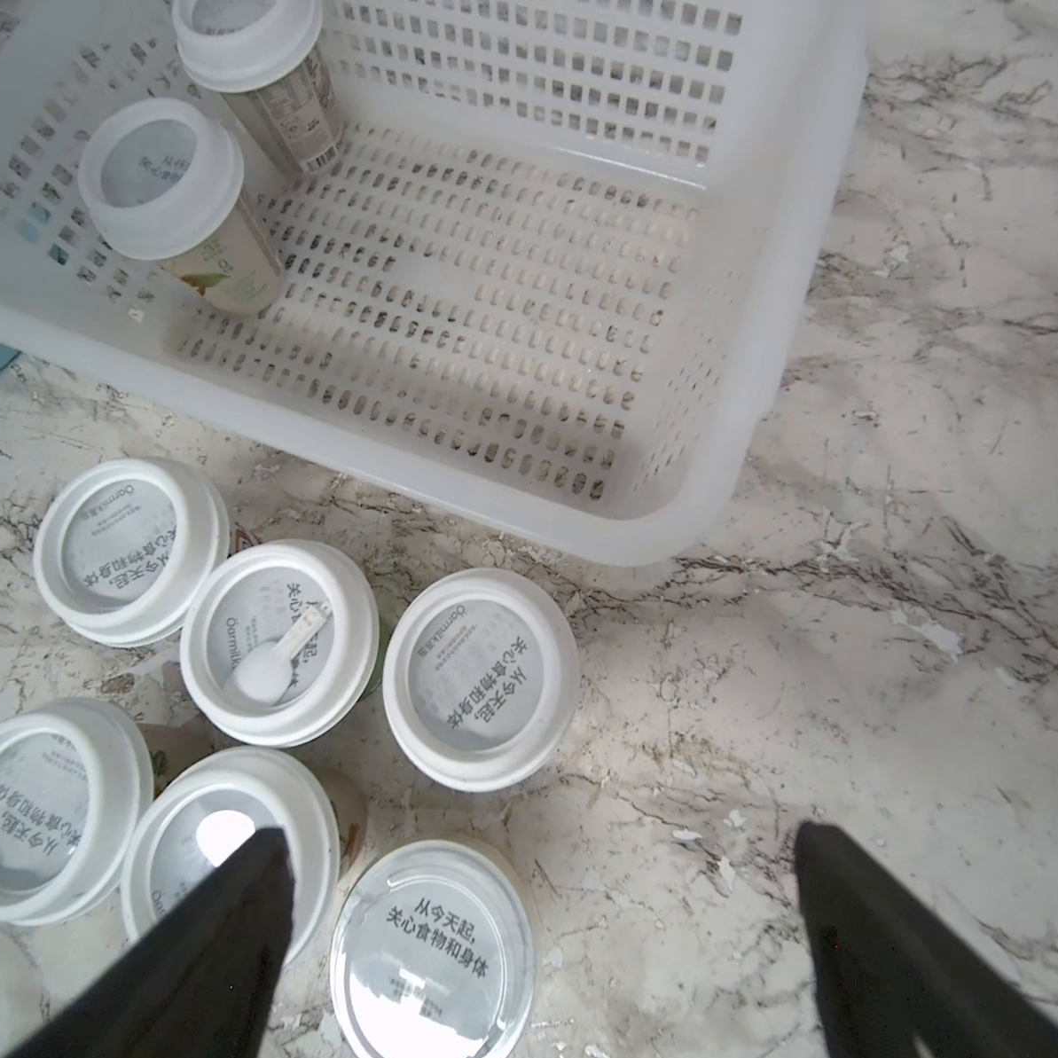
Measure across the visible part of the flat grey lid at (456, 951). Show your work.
Real size ≈ 6.8 cm
Edge pixels: (331, 951), (534, 951)
Size in pixels = 534 - 331 = 203 px
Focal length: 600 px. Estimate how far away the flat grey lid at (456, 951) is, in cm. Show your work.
Distance = focal length · real size / size in pixels = 600 · 6.8 / 203 = 20.1 cm
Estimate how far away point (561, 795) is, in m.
0.265
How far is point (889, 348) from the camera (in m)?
0.305
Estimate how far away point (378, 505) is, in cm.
30.7
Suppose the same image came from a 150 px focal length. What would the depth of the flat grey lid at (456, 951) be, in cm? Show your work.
Distance = focal length · real size / size in pixels = 150 · 6.8 / 203 = 5.0 cm
